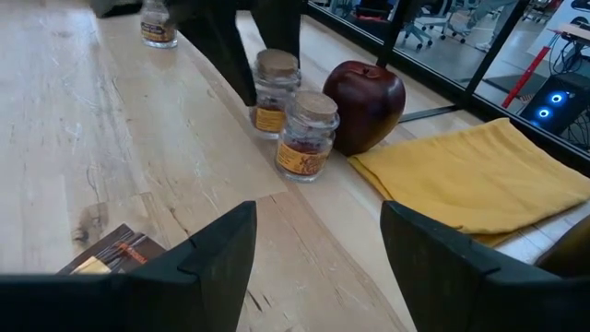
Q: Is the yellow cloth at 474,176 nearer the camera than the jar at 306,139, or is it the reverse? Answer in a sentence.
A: In this photo, of the yellow cloth at 474,176 and the jar at 306,139, the one closer to the camera is the jar.
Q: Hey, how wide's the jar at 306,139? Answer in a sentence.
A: Edge to edge, the jar at 306,139 spans 0.037 m.
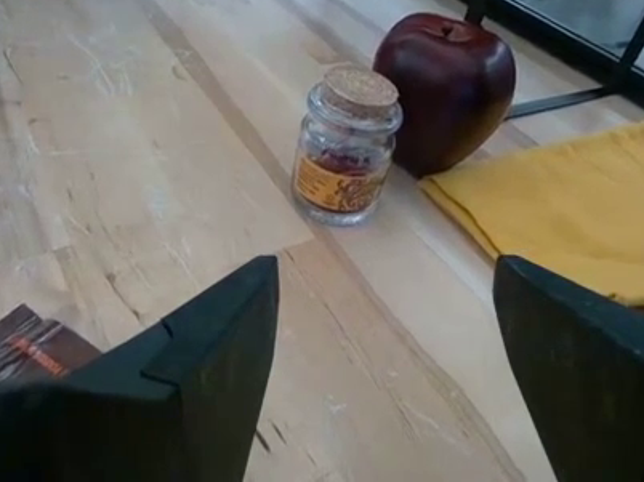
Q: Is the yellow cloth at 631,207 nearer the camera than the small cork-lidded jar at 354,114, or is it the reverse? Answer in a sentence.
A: In this photo, of the yellow cloth at 631,207 and the small cork-lidded jar at 354,114, the one closer to the camera is the small cork-lidded jar.
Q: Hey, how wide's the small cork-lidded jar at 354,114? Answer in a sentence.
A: Edge to edge, the small cork-lidded jar at 354,114 spans 0.038 m.
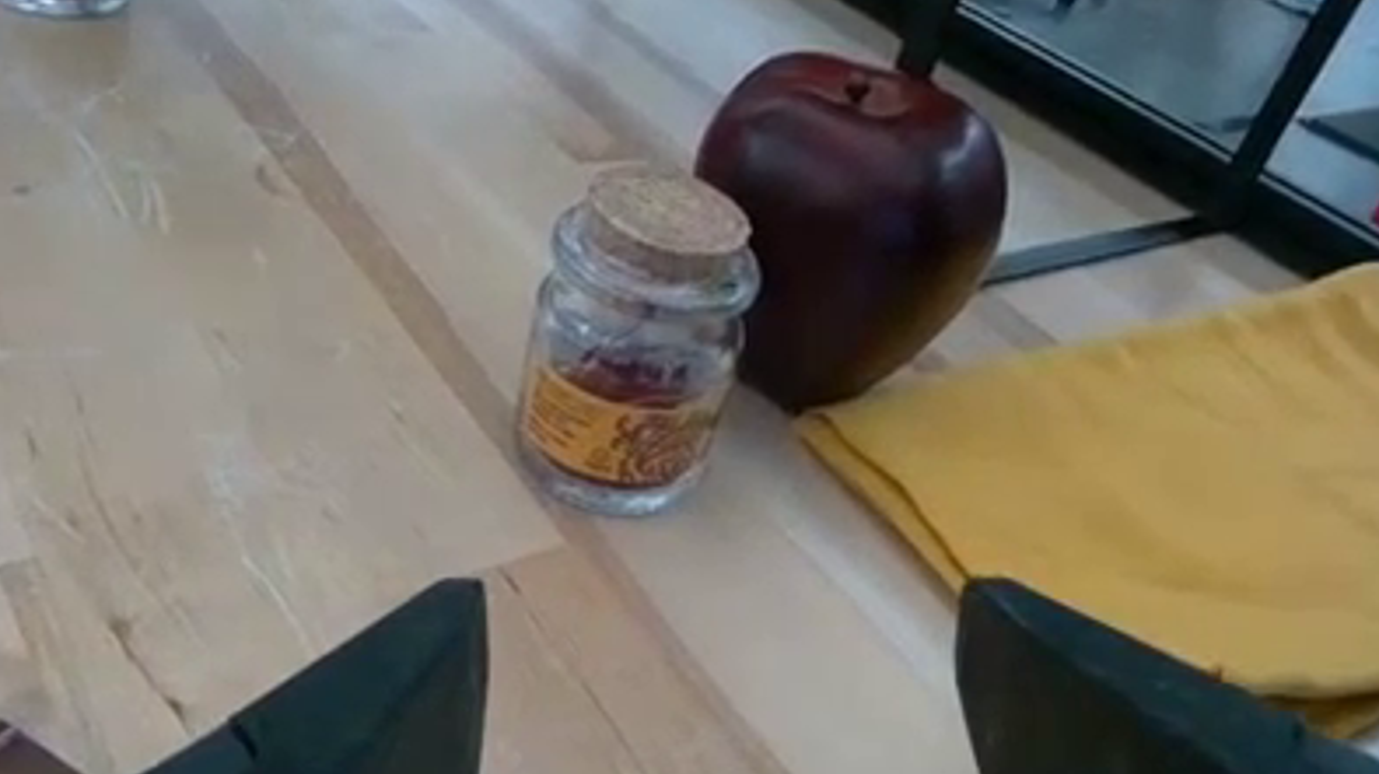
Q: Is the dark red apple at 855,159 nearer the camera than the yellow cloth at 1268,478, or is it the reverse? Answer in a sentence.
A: In this photo, of the dark red apple at 855,159 and the yellow cloth at 1268,478, the one closer to the camera is the dark red apple.
